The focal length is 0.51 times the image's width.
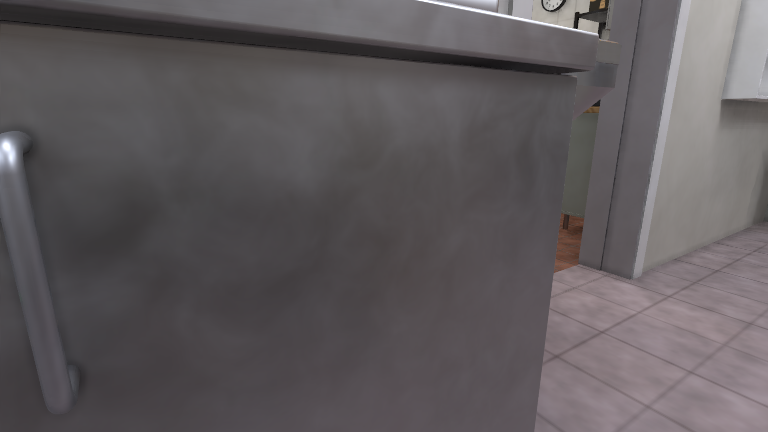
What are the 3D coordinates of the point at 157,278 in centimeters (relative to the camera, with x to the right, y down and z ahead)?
(-14.8, 4.1, 26.1)

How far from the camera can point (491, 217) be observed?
0.432 m

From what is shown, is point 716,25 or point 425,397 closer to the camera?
point 425,397

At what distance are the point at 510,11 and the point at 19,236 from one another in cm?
129.5

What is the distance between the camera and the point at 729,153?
245.7 cm

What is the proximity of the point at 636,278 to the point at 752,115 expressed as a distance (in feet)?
4.928

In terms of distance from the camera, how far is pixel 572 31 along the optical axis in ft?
1.354

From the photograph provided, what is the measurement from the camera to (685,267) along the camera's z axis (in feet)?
7.219

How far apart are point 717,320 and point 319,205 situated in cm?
198.4

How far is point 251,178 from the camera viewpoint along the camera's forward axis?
0.281 m

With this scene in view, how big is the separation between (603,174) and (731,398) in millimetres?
1159

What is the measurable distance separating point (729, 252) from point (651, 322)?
52.93 inches

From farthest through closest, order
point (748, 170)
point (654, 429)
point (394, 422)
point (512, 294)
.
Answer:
point (748, 170) → point (654, 429) → point (512, 294) → point (394, 422)

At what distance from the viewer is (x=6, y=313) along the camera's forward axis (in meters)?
0.222

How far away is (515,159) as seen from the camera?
433 mm

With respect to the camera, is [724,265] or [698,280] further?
[724,265]

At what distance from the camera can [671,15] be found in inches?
68.32

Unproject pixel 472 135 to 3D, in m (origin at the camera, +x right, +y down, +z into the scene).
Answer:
(0.086, -0.079, 0.390)

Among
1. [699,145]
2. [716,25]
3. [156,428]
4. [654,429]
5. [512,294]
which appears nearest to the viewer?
[156,428]

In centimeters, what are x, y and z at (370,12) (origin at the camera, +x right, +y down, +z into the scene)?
(-1.0, -14.5, 28.5)

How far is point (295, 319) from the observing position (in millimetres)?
325

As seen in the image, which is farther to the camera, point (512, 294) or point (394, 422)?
point (512, 294)

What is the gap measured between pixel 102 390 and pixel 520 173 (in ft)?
1.355
